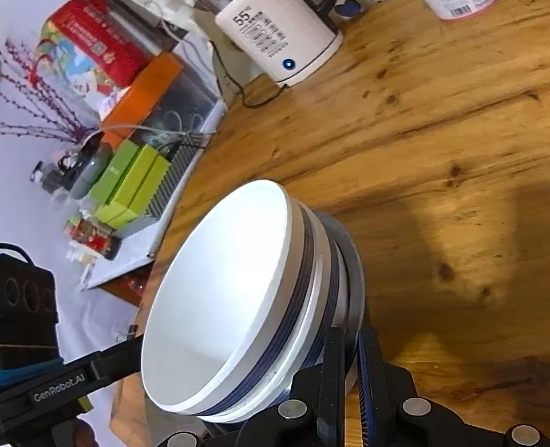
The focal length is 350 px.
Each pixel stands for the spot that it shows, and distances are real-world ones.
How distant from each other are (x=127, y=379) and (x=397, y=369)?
48.9 centimetres

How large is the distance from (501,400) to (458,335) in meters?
0.045

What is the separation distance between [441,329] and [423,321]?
0.044ft

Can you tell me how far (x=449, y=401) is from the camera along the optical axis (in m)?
0.147

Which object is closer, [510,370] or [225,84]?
[510,370]

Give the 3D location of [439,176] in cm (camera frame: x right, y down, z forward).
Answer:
(11.7, -3.5, 23.2)

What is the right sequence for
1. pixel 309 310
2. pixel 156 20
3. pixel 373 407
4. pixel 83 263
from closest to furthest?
pixel 373 407
pixel 309 310
pixel 156 20
pixel 83 263

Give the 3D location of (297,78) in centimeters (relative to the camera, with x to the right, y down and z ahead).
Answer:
(3.0, -23.6, 53.9)

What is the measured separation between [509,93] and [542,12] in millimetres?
143

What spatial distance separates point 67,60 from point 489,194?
36.66 inches

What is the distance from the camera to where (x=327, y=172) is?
1.112 feet

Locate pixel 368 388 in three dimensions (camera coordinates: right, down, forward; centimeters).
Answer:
(2.3, 4.2, 8.1)

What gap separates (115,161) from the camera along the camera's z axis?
716 mm

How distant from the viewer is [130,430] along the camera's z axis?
385 mm

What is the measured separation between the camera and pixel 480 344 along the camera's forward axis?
0.151 meters

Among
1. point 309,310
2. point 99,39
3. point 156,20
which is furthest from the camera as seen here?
point 156,20

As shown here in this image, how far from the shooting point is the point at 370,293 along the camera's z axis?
0.225 m

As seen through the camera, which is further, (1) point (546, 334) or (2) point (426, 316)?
(2) point (426, 316)

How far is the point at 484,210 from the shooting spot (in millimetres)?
190

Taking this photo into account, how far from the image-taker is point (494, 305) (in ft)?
0.512

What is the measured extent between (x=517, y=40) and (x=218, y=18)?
432mm

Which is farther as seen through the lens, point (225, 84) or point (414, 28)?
point (225, 84)

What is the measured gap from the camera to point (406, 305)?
0.199 m
